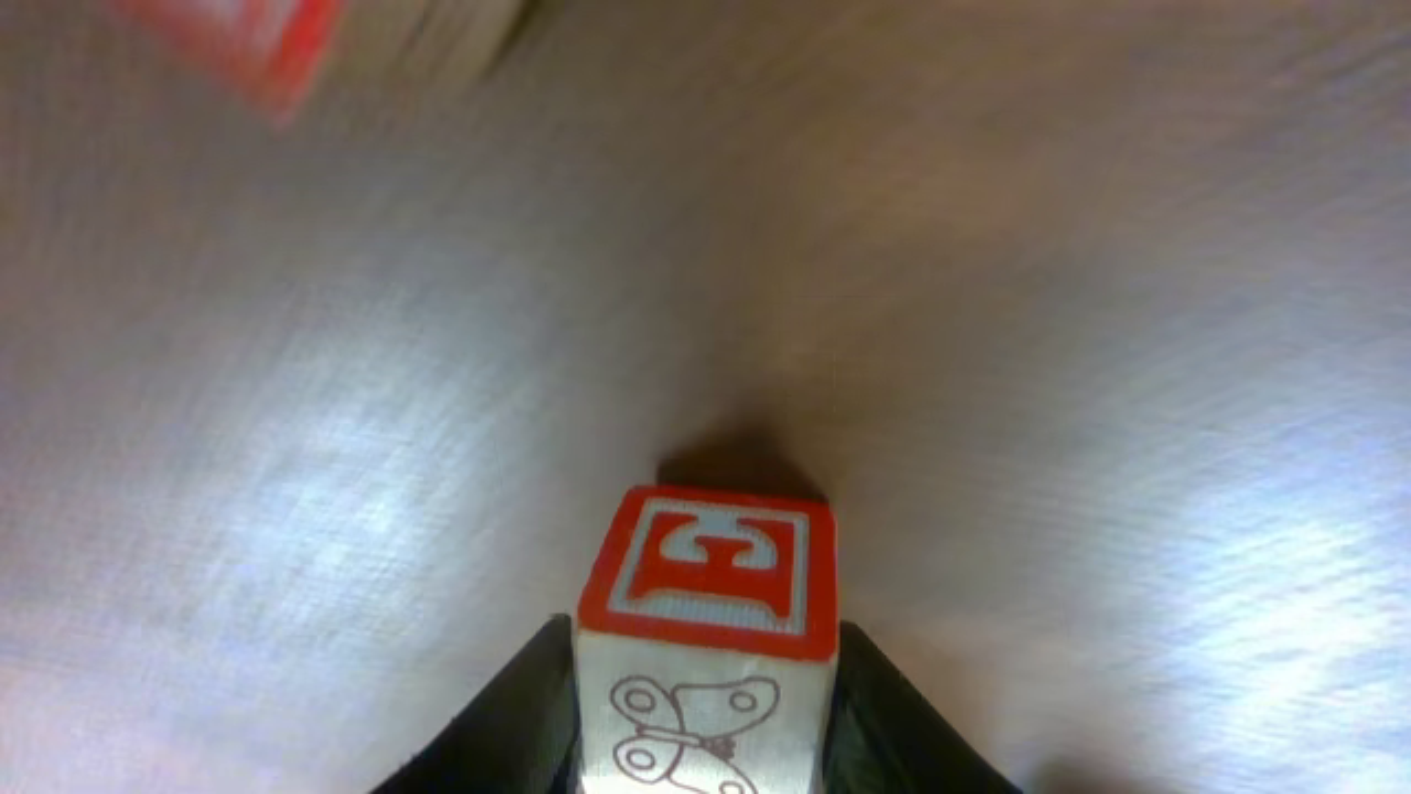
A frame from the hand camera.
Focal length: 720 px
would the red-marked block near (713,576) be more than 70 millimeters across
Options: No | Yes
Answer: No
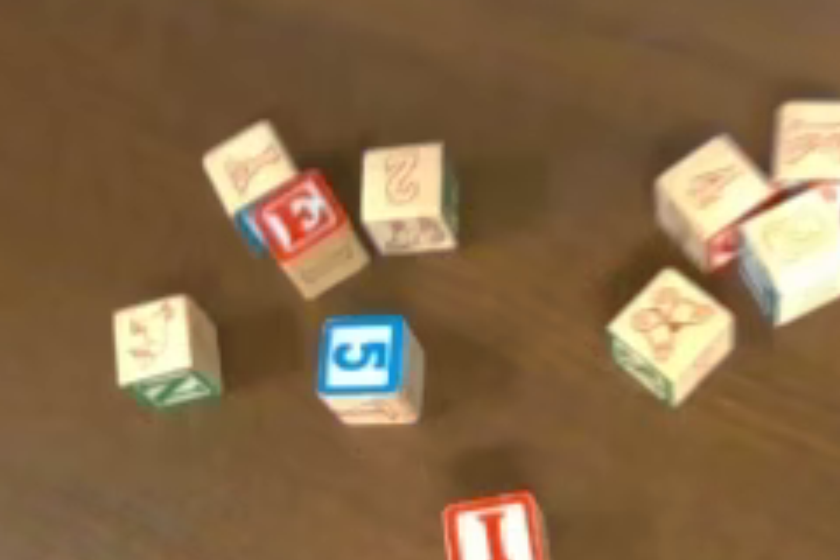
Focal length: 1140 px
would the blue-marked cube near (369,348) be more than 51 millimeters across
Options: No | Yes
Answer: No
